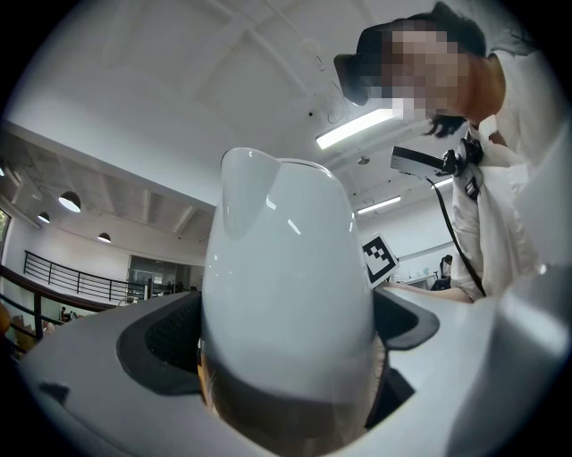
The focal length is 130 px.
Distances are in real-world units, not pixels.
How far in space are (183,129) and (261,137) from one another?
131.6 cm

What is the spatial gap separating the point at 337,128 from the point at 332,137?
0.14m

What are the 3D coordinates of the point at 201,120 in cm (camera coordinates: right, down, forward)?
(-138.9, -176.3, 160.3)

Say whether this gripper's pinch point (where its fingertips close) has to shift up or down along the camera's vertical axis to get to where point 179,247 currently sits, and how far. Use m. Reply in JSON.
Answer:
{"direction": "down", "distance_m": 0.852}

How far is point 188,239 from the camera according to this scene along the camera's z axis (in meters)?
5.68

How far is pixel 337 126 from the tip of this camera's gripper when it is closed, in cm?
181.7

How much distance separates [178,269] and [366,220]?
8625 mm

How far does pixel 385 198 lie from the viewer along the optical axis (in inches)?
142.45

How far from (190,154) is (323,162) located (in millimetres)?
2526

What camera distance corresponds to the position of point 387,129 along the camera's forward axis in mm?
1882

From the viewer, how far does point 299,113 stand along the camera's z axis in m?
1.84

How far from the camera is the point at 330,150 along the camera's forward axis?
8.179 ft

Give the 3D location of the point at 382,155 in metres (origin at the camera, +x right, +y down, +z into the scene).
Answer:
(2.133, -1.639, 2.439)

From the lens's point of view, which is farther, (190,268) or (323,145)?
(190,268)

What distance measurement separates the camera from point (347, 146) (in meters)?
2.37

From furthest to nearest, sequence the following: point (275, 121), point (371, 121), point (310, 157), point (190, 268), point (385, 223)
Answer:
point (190, 268)
point (385, 223)
point (310, 157)
point (275, 121)
point (371, 121)

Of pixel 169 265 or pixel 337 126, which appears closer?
pixel 337 126

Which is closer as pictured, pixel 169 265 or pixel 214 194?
pixel 214 194

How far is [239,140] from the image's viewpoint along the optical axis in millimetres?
2206

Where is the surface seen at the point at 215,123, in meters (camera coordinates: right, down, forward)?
(-1.209, -1.780, 1.775)

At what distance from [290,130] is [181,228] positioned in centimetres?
541.6

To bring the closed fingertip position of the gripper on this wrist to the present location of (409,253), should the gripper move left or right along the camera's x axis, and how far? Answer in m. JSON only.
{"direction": "right", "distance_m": 4.045}

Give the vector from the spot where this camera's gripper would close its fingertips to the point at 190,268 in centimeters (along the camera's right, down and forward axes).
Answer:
(-494.7, 200.1, 577.0)

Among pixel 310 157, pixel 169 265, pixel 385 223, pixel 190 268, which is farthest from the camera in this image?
pixel 190 268

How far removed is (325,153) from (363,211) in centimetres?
193.9

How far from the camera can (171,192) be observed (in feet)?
3.85

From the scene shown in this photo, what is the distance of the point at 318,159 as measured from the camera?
2686 millimetres
